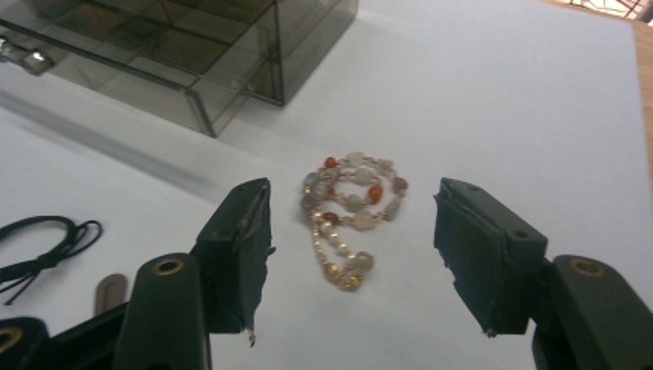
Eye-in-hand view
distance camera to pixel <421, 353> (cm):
14.4
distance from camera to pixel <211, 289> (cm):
6.8
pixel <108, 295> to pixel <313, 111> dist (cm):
15.3
